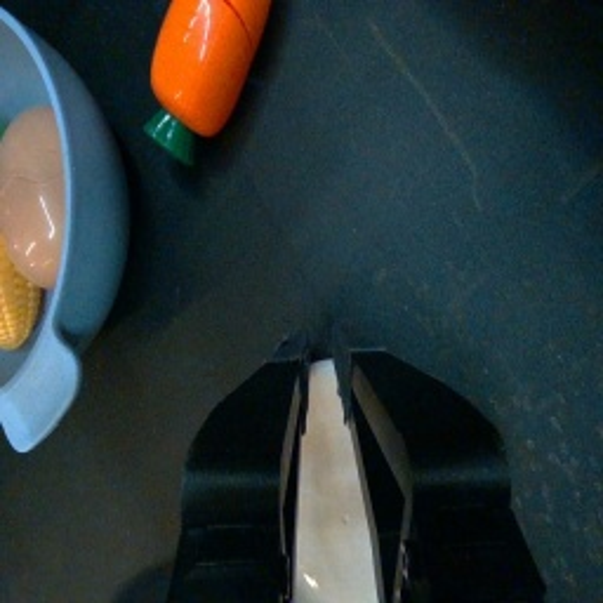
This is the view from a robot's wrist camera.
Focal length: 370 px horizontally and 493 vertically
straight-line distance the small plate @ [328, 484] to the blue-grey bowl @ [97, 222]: 12.1 centimeters
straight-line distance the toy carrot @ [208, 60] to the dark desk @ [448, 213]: 10.6 centimeters
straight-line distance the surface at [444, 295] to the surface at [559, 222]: 4.7 centimeters
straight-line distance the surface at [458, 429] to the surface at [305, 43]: 14.5 centimeters
